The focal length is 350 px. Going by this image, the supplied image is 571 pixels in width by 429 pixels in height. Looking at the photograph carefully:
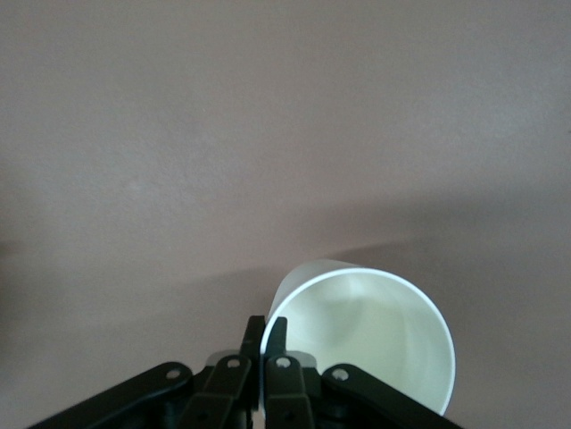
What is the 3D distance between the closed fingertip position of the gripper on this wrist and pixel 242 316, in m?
0.118

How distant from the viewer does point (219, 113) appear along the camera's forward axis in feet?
0.881

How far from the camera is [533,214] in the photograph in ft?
0.888

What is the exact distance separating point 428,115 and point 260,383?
0.755ft

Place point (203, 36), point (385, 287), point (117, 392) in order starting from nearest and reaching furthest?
point (117, 392) < point (385, 287) < point (203, 36)

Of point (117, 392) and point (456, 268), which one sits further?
point (456, 268)

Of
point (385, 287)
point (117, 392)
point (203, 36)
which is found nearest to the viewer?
point (117, 392)

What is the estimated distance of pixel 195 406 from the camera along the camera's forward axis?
8.9 cm

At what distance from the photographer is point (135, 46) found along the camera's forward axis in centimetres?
26.6

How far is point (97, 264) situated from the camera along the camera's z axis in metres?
0.277

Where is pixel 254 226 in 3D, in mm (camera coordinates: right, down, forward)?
(-27, 6, 274)

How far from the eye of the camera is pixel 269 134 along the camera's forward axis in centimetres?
26.9

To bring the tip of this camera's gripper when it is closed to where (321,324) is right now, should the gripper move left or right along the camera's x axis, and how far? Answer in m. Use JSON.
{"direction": "right", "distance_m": 0.031}

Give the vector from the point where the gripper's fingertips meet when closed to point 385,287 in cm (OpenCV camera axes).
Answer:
(6.3, -2.5, 2.1)

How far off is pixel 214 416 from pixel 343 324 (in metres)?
0.138

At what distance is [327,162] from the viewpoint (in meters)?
0.270

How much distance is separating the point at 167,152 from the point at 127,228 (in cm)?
6.9

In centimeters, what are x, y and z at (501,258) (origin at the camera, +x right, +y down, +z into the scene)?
(17.0, 3.2, 27.3)

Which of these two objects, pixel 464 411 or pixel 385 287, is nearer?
pixel 385 287

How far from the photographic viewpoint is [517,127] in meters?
0.267

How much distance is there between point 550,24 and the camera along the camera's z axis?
0.262m

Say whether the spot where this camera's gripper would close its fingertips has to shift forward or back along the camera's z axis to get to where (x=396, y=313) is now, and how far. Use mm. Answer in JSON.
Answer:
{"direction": "forward", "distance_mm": 21}

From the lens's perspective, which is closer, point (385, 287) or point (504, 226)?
point (385, 287)

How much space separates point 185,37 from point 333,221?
0.598ft

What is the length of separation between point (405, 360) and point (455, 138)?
0.589 feet

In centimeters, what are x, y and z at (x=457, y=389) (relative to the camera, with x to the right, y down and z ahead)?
(13.8, 13.9, 28.0)

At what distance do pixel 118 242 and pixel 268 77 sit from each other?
177mm
